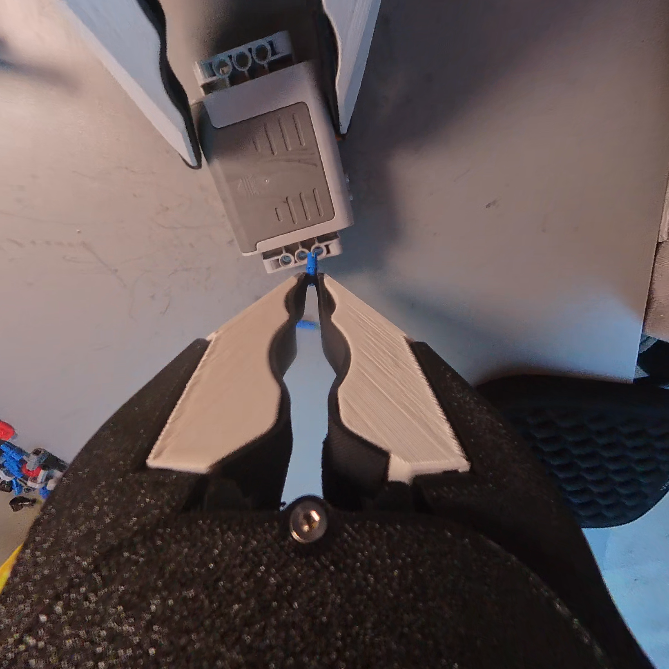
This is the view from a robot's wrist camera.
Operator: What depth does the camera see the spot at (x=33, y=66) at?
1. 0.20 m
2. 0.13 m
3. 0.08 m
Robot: 2
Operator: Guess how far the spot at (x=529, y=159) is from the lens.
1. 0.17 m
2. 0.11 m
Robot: 1
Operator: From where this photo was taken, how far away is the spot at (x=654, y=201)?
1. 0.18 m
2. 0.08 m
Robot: 1
